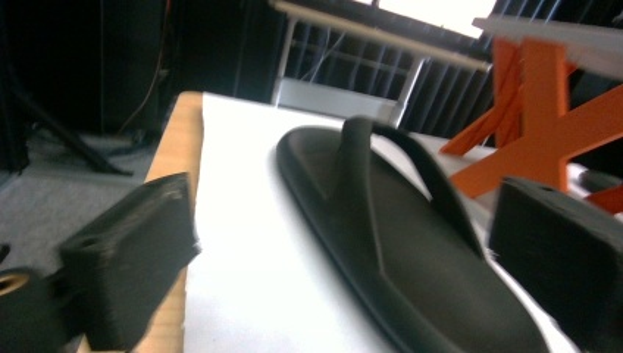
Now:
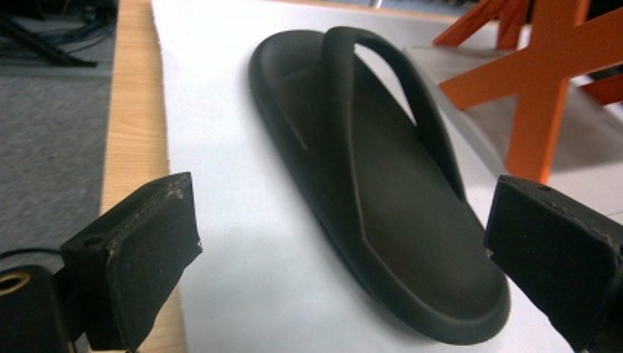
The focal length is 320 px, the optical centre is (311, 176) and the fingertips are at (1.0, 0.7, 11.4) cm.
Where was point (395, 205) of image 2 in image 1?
[414, 255]
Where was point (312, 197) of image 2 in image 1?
[329, 241]
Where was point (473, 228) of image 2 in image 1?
[496, 285]
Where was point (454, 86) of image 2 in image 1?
[464, 176]
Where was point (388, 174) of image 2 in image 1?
[406, 231]
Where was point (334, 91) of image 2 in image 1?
[353, 154]
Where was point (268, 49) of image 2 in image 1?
[295, 134]
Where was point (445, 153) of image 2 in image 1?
[460, 216]
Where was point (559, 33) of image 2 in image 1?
[547, 123]
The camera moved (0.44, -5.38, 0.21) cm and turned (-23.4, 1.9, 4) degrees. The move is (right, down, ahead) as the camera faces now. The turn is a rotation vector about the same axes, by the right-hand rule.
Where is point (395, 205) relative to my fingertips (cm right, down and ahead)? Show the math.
In image 1: (414, 255)
Lens distortion: small
With the camera's turn undone = (414, 255) rotated by (23.4, -1.9, -4) degrees = (402, 115)
Parallax in y = 115 - 205 = -90 px
Pixels from centre = 115 - 176 = -61 px
Depth = (focal length · move down - pixels from centre · move ahead) / parallax = (320 · (-5.38) - (-61) · 0.21) / (-90) = (-1721.6 - (-12.81)) / (-90) = -1708.79 / (-90) = 19.0 cm
Right of the camera = (x - centre x) · depth / focal length = (395 - 311) · 19.0 / 320 = 5.0 cm
Down from the camera = (y - centre y) · depth / focal length = (205 - 176) · 19.0 / 320 = 1.7 cm
Offset = (right, down, depth) - fingertips = (5.0, 1.7, 19.0) - (1.0, 0.7, 11.4) = (4.0, 1.0, 7.6) cm
Is that point where the fingertips would close? no
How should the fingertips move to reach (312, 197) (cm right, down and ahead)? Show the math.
In image 1: (329, 241)
Lens distortion: small
With the camera's turn undone = (329, 241) rotated by (23.4, -1.9, -4) degrees = (318, 108)
Parallax in y = 108 - 197 = -89 px
Pixels from centre = 108 - 176 = -68 px
Depth = (focal length · move down - pixels from centre · move ahead) / parallax = (320 · (-5.38) - (-68) · 0.21) / (-89) = (-1721.6 - (-14.28)) / (-89) = -1707.32 / (-89) = 19.2 cm
Right of the camera = (x - centre x) · depth / focal length = (312 - 311) · 19.2 / 320 = 0.1 cm
Down from the camera = (y - centre y) · depth / focal length = (197 - 176) · 19.2 / 320 = 1.3 cm
Offset = (right, down, depth) - fingertips = (0.1, 1.3, 19.2) - (1.0, 0.7, 11.4) = (-0.9, 0.6, 7.8) cm
Is that point where the fingertips would close? no
